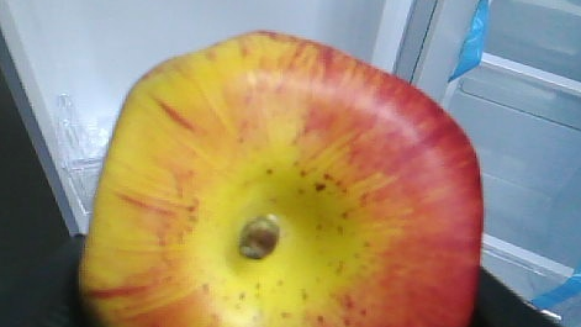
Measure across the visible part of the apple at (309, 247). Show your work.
True span ≈ 5.7 cm
Endpoints: (98, 191), (474, 292)
Span in pixels = √((474 - 98)² + (292 - 191)²) = 389 px
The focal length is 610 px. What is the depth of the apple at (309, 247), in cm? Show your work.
Depth = focal length × true span / span in pixels = 610 × 5.7 / 389 = 8.9 cm
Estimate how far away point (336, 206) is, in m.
0.09
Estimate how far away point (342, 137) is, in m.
0.09
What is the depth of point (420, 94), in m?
0.10
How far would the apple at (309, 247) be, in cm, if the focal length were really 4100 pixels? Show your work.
Depth = focal length × true span / span in pixels = 4100 × 5.7 / 389 = 60.1 cm
